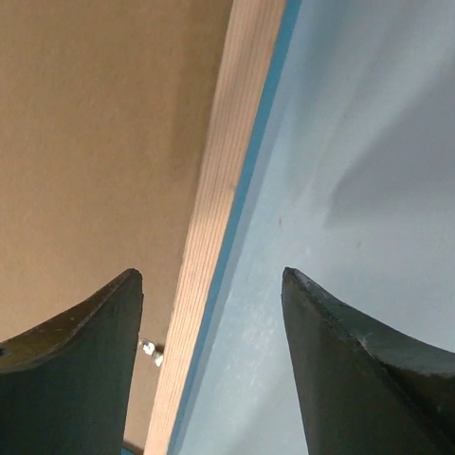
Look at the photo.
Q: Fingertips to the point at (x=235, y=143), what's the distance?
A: 48 mm
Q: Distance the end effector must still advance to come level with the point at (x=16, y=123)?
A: 68 mm
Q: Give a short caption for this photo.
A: Gripper above a wooden strip
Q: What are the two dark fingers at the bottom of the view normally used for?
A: They are used for gripping and picking up objects.
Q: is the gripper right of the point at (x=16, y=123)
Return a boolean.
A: True
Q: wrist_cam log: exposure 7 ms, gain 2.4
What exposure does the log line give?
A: 7 ms
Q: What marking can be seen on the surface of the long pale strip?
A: It has fine wood grain running along its length.
